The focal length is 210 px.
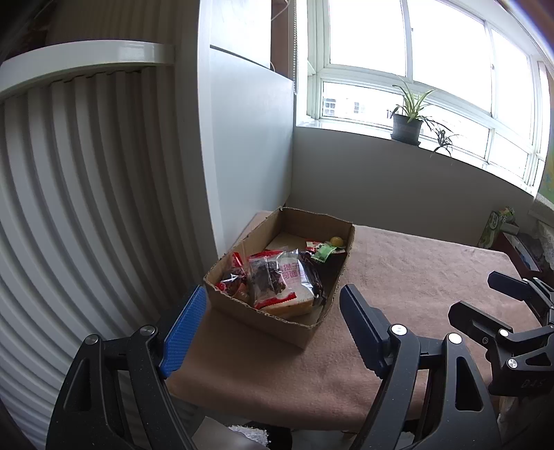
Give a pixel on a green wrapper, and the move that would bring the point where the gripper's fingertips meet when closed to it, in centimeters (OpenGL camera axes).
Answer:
(322, 253), offset (8.0, -0.3, -20.8)

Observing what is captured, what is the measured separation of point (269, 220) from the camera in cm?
42.5

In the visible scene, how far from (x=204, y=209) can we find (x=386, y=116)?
1.597 m

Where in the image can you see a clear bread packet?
[291, 277]

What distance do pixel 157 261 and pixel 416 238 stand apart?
62.2 centimetres

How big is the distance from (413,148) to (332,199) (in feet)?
1.476

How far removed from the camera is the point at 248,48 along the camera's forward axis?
330mm

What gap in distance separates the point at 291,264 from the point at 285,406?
20.5 cm

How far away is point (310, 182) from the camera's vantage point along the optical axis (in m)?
0.940

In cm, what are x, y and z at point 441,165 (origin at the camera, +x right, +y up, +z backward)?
(75.1, 28.7, -69.5)

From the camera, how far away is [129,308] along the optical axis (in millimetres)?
332

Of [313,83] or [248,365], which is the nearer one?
[248,365]

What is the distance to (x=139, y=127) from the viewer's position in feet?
0.931

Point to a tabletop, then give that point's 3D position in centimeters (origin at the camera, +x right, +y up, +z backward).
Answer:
(416, 277), at (28.9, -9.7, -35.4)

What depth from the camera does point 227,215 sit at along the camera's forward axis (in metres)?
0.415

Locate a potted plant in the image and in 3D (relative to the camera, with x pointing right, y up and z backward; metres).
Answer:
[407,125], at (0.557, 0.435, -0.677)

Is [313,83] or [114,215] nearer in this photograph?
[114,215]

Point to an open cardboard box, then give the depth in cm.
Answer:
(263, 322), 24.6 cm

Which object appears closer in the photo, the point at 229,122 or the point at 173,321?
the point at 173,321

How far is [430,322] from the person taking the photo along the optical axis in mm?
261

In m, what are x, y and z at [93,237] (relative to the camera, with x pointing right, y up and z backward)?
(-0.284, -0.013, -0.247)

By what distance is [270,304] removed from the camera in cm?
26.8
